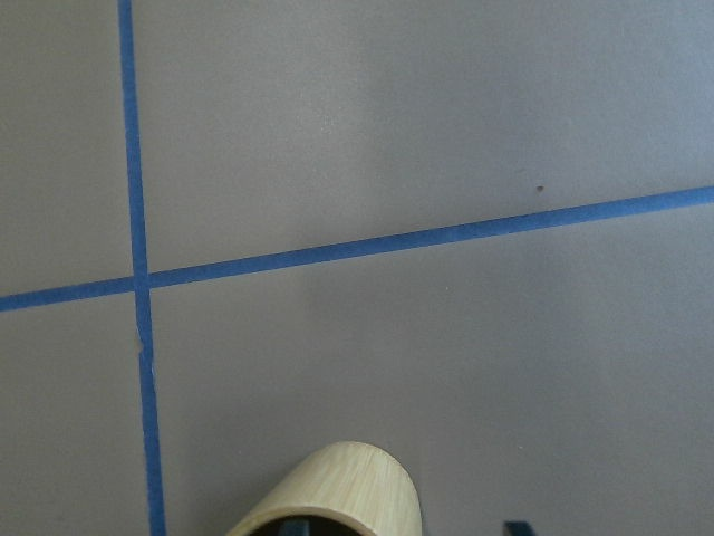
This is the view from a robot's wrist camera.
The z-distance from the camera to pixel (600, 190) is 32 centimetres.
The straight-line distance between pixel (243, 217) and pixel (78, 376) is 15 centimetres.
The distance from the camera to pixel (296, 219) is 33 centimetres.
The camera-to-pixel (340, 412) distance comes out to 31 centimetres.
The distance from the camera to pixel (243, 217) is 34 centimetres.
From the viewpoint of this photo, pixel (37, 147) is 36 centimetres away.
